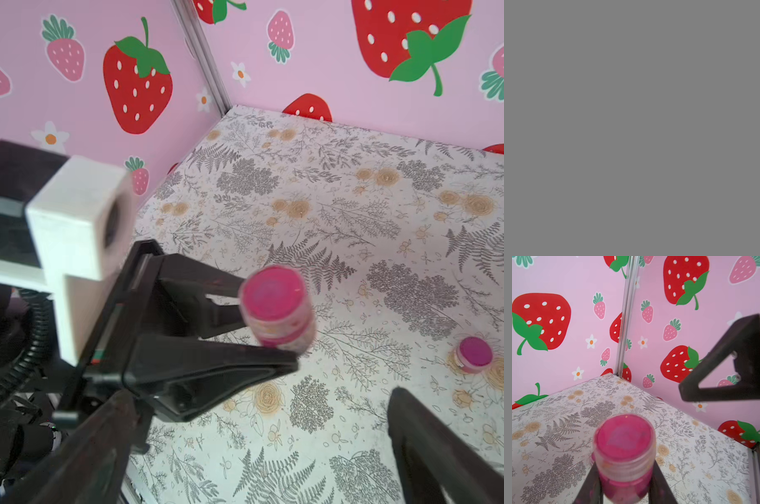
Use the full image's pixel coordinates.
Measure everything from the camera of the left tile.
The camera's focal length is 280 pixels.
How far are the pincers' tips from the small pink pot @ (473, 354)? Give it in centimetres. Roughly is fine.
approx. 34cm
